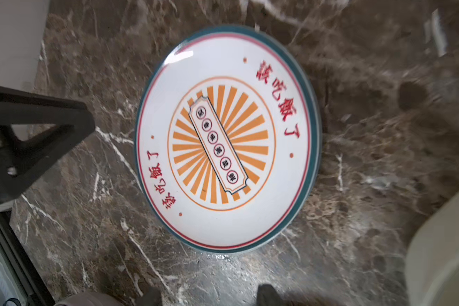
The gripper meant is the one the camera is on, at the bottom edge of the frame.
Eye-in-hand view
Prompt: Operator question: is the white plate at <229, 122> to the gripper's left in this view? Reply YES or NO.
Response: NO

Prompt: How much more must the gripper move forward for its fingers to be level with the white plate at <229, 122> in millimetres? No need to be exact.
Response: 138

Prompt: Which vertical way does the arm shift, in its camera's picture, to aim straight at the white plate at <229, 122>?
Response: up

